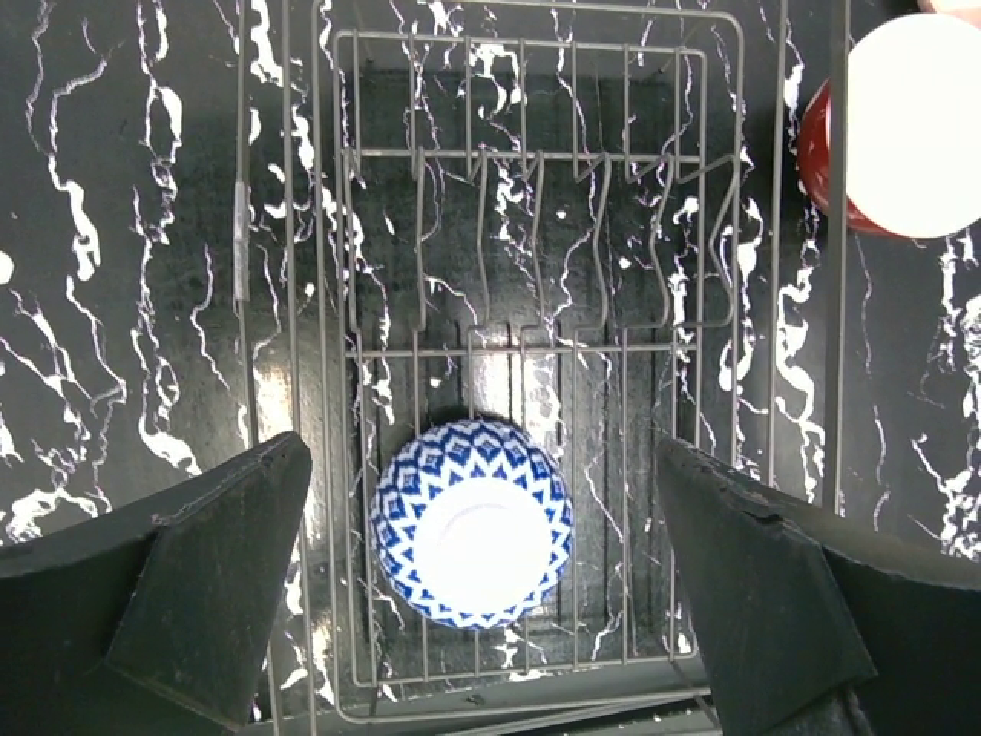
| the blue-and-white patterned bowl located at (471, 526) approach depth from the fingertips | 48 millimeters. |
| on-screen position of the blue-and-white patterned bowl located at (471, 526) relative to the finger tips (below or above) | Below. |
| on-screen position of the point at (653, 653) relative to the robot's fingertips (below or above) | Below. |
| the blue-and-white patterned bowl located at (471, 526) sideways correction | Left 9 millimeters. |
